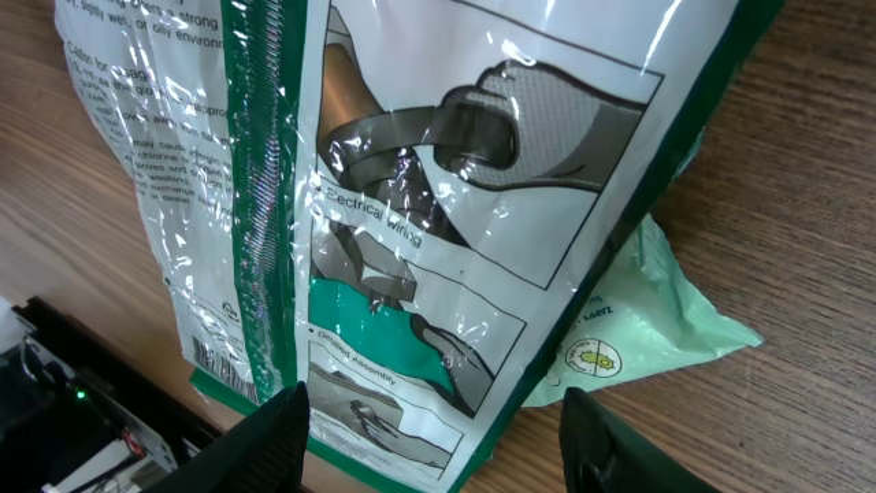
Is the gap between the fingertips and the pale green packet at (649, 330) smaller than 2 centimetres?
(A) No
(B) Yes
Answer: A
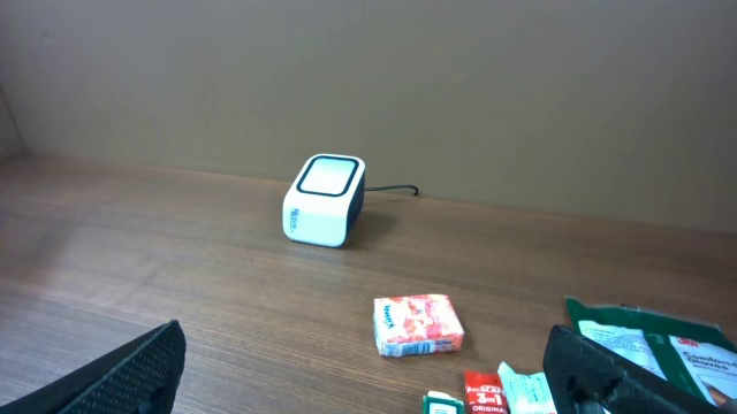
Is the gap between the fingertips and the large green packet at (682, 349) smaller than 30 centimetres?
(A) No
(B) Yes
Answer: A
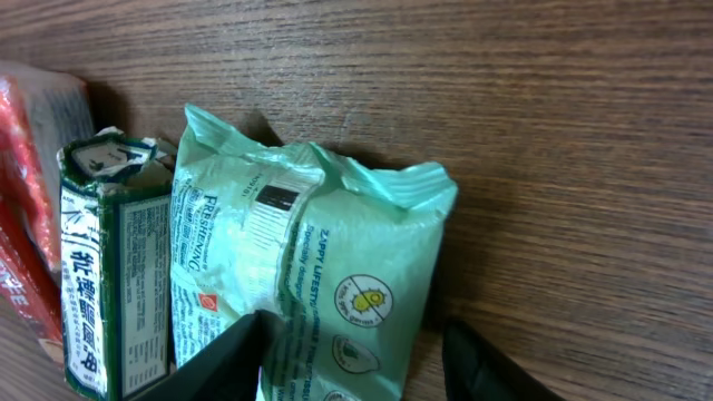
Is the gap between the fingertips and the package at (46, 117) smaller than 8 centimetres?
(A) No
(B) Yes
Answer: A
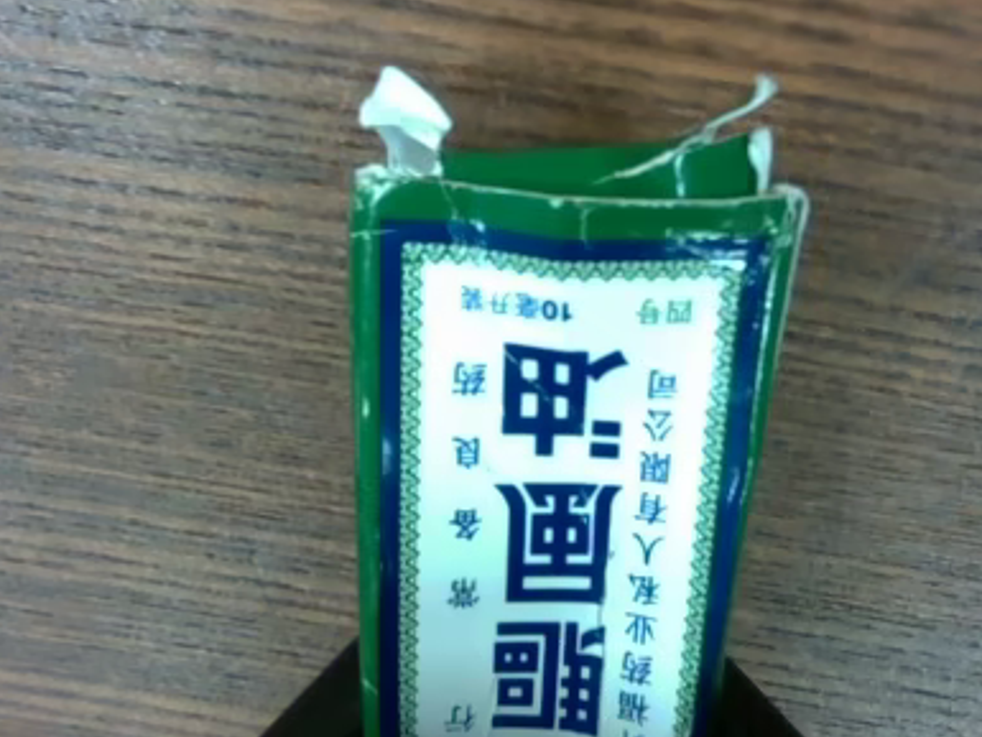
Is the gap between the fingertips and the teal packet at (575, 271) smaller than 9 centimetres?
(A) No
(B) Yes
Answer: B
